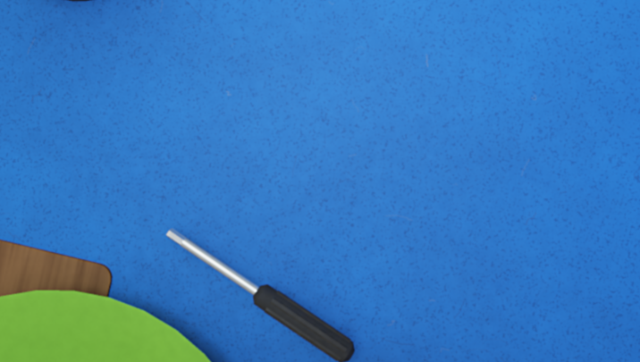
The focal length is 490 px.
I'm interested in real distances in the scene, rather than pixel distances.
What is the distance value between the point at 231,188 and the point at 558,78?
0.196 meters

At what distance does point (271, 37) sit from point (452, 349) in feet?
0.676

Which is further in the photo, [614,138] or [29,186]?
[29,186]

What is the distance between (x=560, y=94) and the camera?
0.895 feet

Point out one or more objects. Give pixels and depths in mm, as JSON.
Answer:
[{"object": "screwdriver", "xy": [279, 307], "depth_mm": 270}]

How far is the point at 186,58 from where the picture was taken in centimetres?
28.7

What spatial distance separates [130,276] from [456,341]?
0.191m

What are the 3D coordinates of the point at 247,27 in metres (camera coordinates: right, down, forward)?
(-0.042, -0.089, 0.285)

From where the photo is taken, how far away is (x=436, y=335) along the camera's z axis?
0.278 metres

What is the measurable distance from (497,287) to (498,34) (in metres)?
0.144

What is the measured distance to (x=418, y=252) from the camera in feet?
0.915

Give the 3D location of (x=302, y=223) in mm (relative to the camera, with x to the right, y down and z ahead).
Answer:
(-10, 25, 283)

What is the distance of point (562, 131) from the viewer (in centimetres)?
27.3

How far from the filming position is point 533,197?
27.4cm

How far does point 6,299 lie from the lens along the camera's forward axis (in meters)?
0.273

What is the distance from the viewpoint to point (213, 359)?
287 mm
